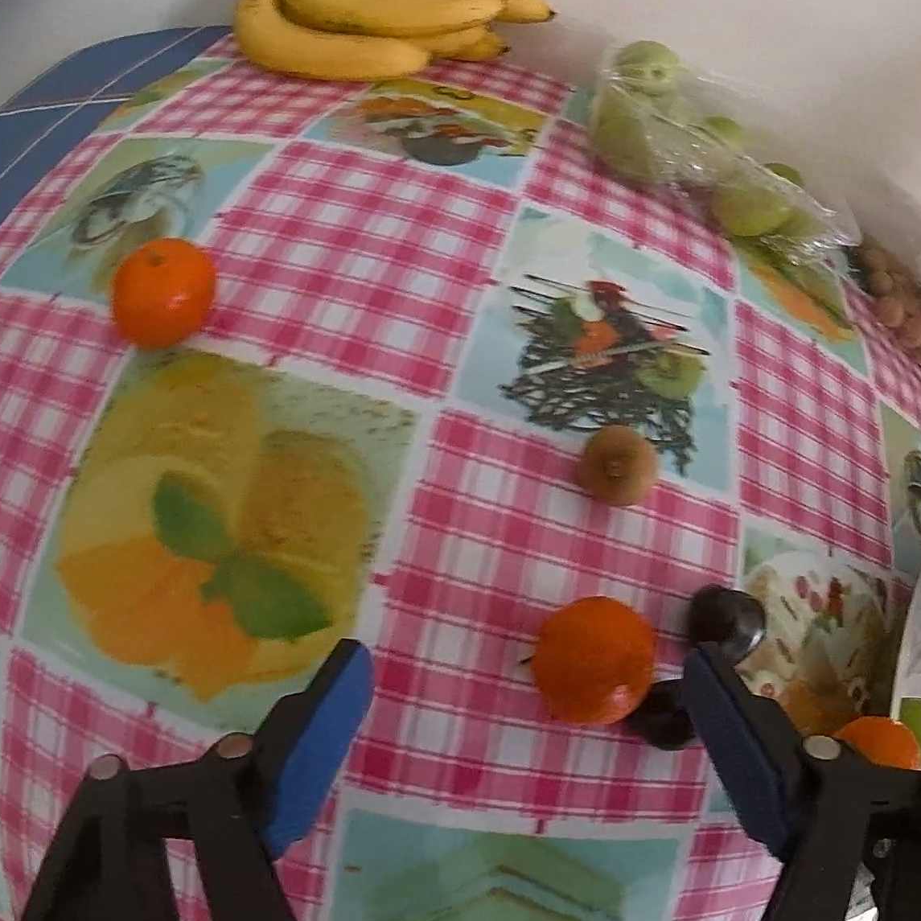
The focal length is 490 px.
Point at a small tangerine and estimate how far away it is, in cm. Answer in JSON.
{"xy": [163, 289], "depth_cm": 11.0}
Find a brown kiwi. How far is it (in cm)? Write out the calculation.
Pixel: (619, 465)
Edges: (597, 501), (638, 432)
Apparent span = sqrt((638 - 597)**2 + (501 - 432)**2) = 80 px
Real span ~ 2.5 cm
Distance = focal length * real span / apparent span = 490 * 2.5 / 80 = 15.3 cm
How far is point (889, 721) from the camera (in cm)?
10.6
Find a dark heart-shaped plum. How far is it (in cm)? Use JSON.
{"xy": [728, 615], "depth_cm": 14.4}
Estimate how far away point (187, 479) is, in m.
0.126
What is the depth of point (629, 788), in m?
0.140
